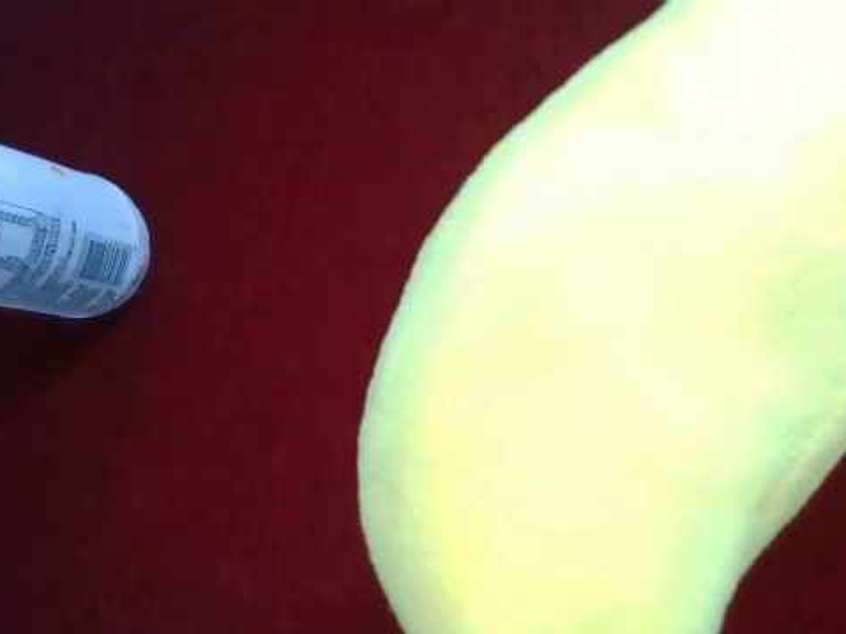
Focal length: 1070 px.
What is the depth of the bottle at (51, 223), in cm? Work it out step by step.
Real size: about 4.5 cm
Endpoints: (37, 312), (60, 167)
Apparent size = sqrt((60 - 37)^2 + (312 - 167)^2) = 147 px
Depth = focal length * real size / apparent size = 1070 * 4.5 / 147 = 32.8 cm
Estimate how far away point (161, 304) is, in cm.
37.3
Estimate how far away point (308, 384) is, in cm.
36.1
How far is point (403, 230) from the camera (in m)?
0.352
